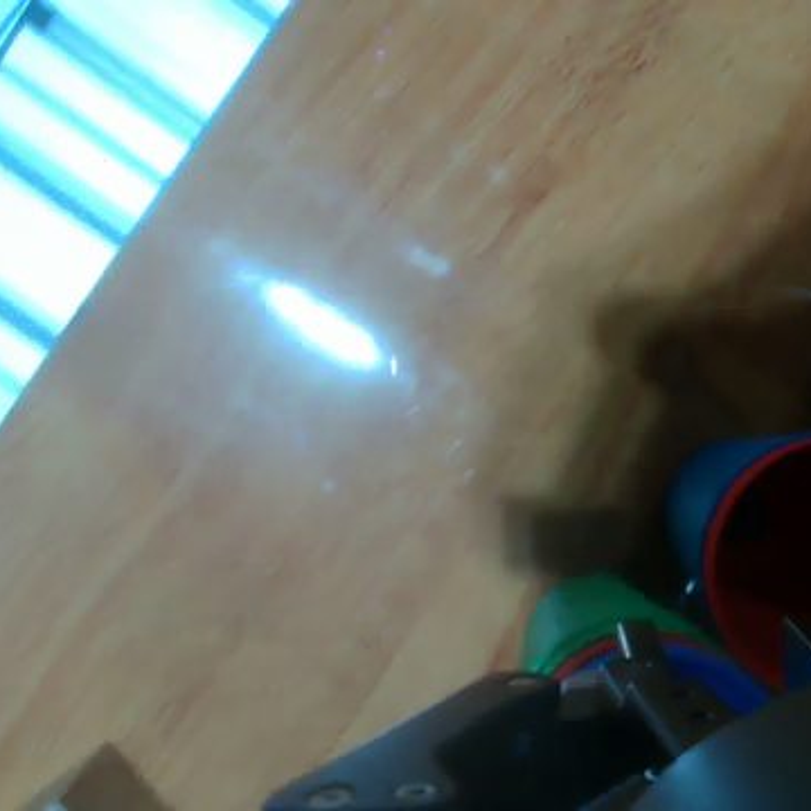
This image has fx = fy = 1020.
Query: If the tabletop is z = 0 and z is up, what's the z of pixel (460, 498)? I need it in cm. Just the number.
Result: 0.0
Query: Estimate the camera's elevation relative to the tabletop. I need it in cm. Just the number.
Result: 38.6
